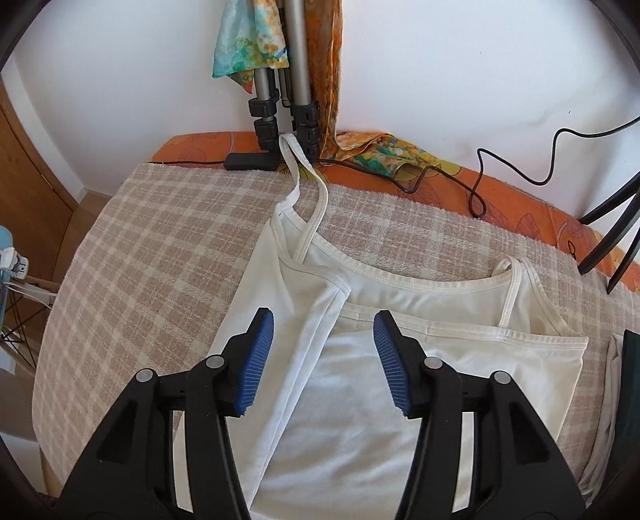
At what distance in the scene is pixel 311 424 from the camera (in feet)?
0.420

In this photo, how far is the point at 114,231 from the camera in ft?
0.799

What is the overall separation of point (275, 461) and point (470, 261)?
211 millimetres

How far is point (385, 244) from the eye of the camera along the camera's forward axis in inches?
7.72

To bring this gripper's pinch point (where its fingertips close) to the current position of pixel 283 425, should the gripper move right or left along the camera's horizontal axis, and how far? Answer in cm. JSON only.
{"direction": "left", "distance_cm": 2.5}

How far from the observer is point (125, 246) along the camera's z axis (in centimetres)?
22.7

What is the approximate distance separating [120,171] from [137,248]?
0.609 m

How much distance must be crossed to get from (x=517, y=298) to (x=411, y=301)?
96mm

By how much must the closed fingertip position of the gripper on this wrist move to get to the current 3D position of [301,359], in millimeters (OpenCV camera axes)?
(-14, 31, 17)

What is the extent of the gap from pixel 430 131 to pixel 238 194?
0.218m

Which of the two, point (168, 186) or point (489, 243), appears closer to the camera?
point (489, 243)

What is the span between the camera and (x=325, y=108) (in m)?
0.201

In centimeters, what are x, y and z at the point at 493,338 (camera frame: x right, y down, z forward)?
(12.1, 6.0, 13.4)

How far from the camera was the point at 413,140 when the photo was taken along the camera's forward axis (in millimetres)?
245

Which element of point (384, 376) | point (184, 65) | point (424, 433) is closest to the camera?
point (424, 433)

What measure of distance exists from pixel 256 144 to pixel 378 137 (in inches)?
6.15

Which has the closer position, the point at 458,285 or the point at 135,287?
the point at 458,285

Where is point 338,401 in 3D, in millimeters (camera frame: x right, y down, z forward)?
(11, 93, 134)

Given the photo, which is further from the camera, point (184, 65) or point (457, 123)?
point (184, 65)

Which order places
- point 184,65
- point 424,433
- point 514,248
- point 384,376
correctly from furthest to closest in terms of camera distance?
point 184,65 → point 514,248 → point 384,376 → point 424,433

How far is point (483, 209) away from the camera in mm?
205

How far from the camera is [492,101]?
16.3 centimetres

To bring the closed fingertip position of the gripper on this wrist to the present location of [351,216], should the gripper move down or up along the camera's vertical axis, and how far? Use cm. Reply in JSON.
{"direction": "up", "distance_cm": 6.8}

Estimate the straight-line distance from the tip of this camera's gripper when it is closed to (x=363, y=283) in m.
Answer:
0.061

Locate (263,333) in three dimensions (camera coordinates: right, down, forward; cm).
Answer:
(-2.4, 3.5, 9.9)

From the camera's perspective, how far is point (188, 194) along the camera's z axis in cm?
25.3

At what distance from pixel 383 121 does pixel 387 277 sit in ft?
0.571
